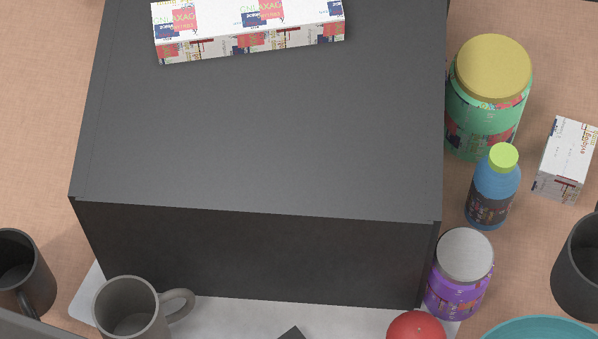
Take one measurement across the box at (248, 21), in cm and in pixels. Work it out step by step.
True size: about 18.4 cm
Edge pixels: (153, 34), (342, 9)
Size in pixels = sqrt((342 - 153)^2 + (34 - 9)^2) = 191 px
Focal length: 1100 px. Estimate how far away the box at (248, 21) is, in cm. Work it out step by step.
Depth = focal length * true size / size in pixels = 1100 * 18.4 / 191 = 106.0 cm
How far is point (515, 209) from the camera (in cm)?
126.9
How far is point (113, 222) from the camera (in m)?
1.062
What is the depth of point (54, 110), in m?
1.337
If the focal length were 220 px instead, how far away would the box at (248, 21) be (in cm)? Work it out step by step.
Depth = focal length * true size / size in pixels = 220 * 18.4 / 191 = 21.2 cm
